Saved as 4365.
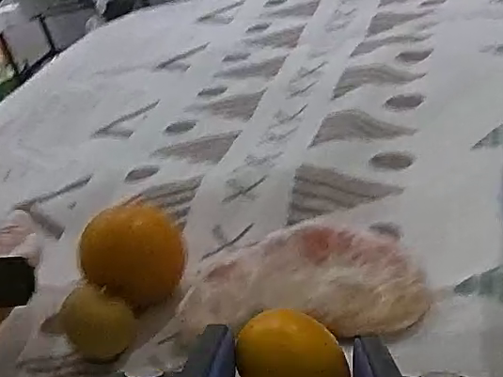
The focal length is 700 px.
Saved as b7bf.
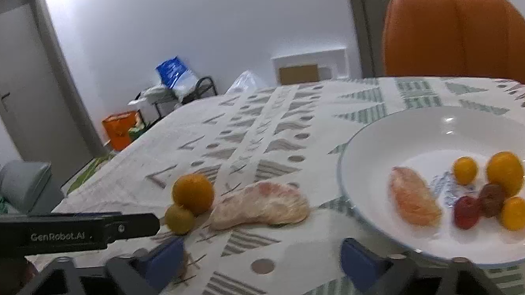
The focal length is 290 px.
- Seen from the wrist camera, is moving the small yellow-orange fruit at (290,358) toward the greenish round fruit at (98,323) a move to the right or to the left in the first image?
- left
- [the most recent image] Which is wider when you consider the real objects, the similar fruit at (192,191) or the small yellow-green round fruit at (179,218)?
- the similar fruit
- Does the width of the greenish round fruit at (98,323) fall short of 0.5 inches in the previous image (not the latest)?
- nope
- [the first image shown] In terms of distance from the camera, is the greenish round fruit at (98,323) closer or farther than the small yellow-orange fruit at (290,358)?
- farther
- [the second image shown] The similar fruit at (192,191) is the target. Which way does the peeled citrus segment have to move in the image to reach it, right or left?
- left
